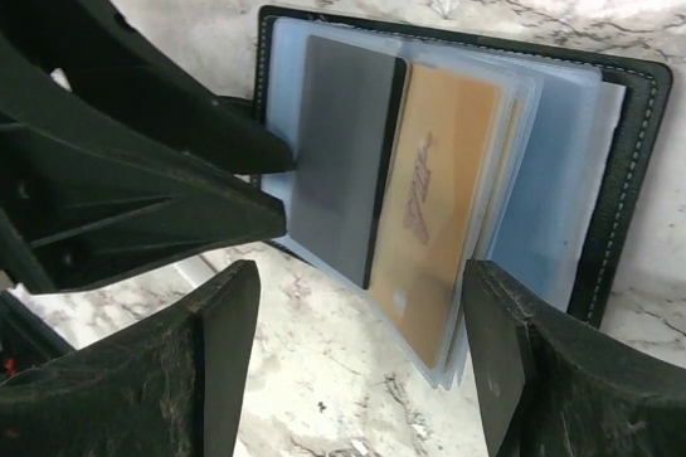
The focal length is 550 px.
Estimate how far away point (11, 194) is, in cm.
15.7
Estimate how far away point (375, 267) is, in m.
0.20
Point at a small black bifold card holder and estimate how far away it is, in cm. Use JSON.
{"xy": [643, 76], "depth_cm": 14.8}
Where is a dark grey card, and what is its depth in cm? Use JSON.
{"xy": [354, 78], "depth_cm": 19.3}
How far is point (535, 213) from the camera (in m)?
0.17
